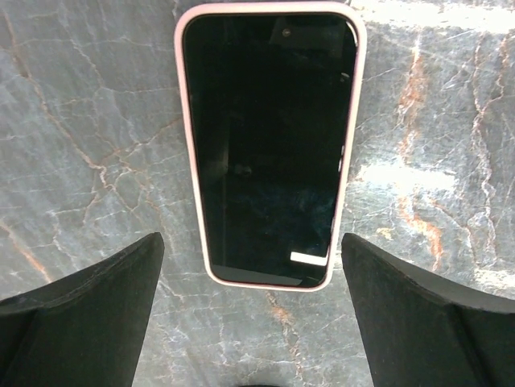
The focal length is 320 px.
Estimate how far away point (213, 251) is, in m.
0.184
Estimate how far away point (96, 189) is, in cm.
18.3
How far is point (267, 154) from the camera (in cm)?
14.8
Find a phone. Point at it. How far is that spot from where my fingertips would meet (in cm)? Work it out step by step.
Where the fingertips would meet: at (252, 238), depth ≈ 14.9 cm
Phone: at (270, 72), depth ≈ 12.8 cm
Ahead = object depth - fingertip depth = 12.8 - 14.9 = -2.1 cm
Right of the fingertips ≈ 0.8 cm
Down from the fingertips ≈ -7.0 cm
Distance = √(ahead² + right² + down²) = √((-2.1)² + 0.8² + (-7.0)²) = 7.4 cm
